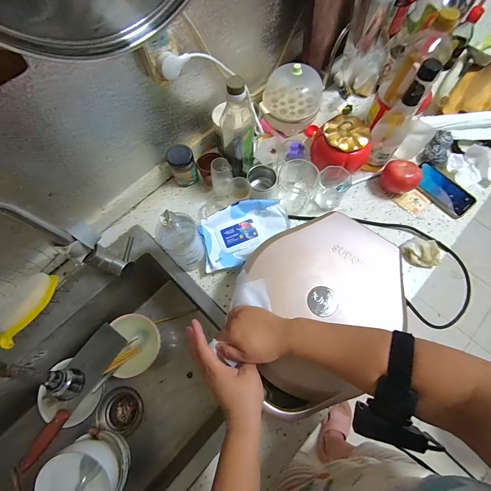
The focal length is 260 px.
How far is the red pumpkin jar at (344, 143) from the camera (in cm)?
57.6
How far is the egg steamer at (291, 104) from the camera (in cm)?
63.6
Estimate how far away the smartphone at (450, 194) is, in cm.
61.2
